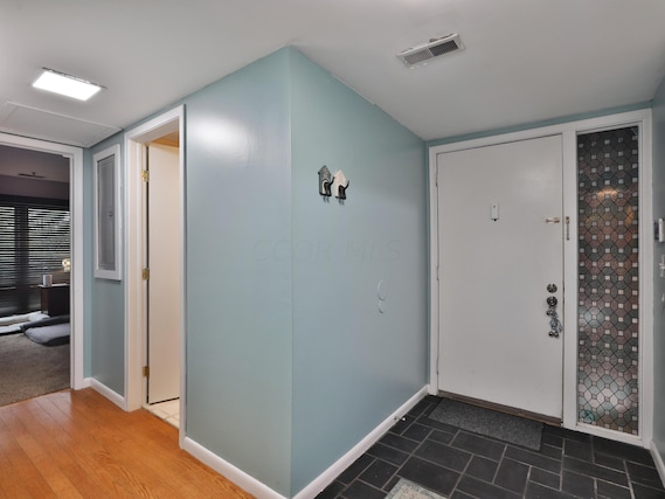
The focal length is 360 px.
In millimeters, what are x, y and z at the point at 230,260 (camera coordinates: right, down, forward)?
(-600, 62, 2101)

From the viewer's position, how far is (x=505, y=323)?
2998 mm

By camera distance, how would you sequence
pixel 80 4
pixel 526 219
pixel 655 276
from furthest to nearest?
pixel 526 219 → pixel 655 276 → pixel 80 4

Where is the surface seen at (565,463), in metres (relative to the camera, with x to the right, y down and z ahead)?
(1.48, 1.36, 2.31)

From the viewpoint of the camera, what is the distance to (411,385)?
307 centimetres

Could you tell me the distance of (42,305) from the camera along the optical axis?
20.8 feet

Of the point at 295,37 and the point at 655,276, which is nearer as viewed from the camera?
the point at 295,37

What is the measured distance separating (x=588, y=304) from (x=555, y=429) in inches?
38.2

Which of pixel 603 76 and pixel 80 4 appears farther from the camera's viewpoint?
pixel 603 76

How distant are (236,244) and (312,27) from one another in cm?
118

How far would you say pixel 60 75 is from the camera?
6.74ft

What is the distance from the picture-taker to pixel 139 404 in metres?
3.01

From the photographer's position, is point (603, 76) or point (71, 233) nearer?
point (603, 76)

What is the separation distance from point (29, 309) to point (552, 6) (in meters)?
8.32

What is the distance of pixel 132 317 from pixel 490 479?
9.27ft

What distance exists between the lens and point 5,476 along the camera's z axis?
82.7 inches

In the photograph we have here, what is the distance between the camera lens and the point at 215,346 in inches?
86.1

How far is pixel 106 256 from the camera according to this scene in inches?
127

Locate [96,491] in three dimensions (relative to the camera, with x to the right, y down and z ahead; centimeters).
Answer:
(-132, 135, 198)

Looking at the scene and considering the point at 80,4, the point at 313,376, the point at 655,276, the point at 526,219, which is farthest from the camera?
the point at 526,219

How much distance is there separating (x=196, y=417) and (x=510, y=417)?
2393 millimetres

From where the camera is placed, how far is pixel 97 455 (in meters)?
2.33

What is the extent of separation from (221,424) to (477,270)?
91.6 inches
